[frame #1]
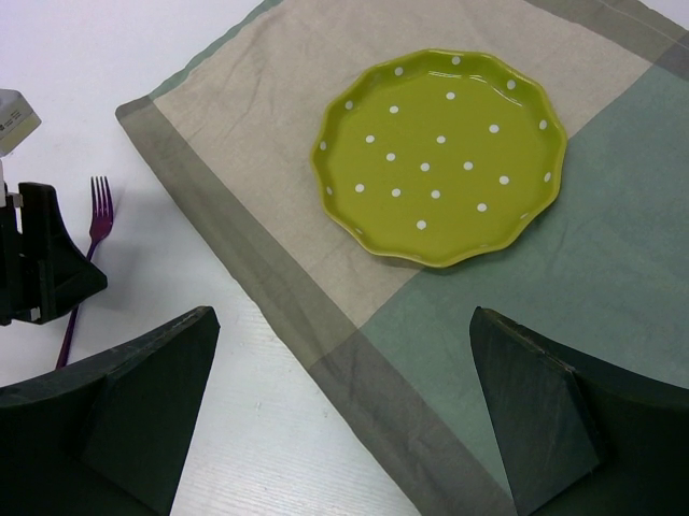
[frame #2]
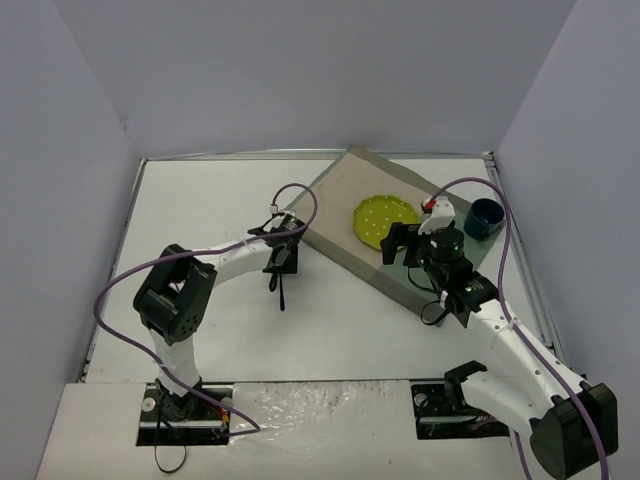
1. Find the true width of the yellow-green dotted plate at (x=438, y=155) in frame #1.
Approximately 19.1 centimeters.
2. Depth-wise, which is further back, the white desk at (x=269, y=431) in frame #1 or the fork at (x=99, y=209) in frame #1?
The fork, by depth.
